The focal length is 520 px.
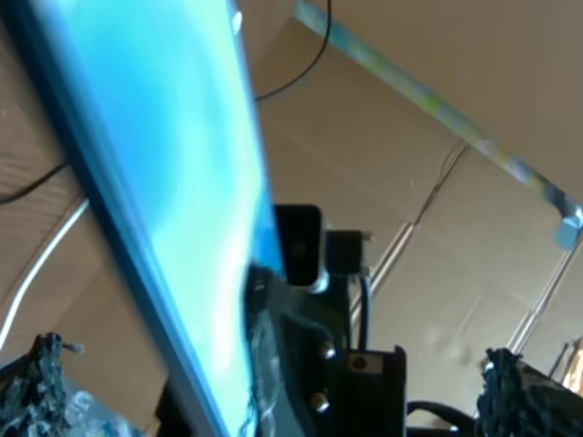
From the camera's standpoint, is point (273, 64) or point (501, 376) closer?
point (501, 376)

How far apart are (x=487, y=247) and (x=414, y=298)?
0.18 metres

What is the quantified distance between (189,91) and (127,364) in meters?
0.92

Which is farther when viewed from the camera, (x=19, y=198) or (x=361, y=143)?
(x=361, y=143)

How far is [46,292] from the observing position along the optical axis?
70.8 centimetres

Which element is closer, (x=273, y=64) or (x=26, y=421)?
(x=26, y=421)

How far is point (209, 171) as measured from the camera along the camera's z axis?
11.5cm

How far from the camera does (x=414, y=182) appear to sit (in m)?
1.03

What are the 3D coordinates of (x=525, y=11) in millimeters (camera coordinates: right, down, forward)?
(323, -287, 704)

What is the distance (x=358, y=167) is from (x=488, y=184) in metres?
0.27

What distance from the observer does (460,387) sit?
1.02 m

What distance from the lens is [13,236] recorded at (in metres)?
0.49

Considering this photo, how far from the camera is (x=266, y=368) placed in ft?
0.51

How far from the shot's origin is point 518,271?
3.426 ft

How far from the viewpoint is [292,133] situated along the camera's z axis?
3.302ft

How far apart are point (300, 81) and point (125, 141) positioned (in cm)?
97.3

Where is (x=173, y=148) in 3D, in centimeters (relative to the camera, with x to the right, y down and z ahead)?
(-2.2, -1.3, 9.7)

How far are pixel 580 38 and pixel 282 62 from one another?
528mm

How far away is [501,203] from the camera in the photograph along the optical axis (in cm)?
104.8

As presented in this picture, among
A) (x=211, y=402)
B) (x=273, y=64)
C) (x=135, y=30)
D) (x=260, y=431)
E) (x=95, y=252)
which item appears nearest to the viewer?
(x=135, y=30)

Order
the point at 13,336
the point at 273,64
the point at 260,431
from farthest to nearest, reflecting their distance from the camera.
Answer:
the point at 273,64
the point at 13,336
the point at 260,431

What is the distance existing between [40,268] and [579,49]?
767 millimetres

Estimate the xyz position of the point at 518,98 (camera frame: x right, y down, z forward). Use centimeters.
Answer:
(38.8, -20.5, 87.7)
